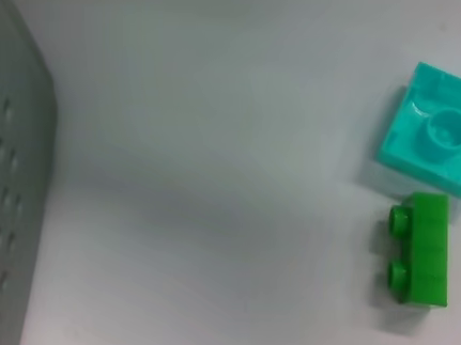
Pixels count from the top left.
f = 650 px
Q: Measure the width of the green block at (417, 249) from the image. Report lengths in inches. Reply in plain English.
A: A gripper closing on the green block at (417, 249) needs an opening of about 0.6in.
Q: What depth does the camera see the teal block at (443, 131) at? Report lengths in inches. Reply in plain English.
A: The teal block at (443, 131) has a depth from the camera of 7.8in.
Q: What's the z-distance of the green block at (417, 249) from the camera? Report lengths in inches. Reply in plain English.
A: From the viewpoint of this photo, the green block at (417, 249) is 7.3in away.
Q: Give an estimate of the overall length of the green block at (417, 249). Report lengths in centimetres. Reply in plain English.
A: The longest measurement of the green block at (417, 249) is around 3.2cm.
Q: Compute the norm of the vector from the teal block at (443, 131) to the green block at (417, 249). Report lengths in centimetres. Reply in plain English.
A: The vector from the teal block at (443, 131) to the green block at (417, 249) has a length of 3.9cm.
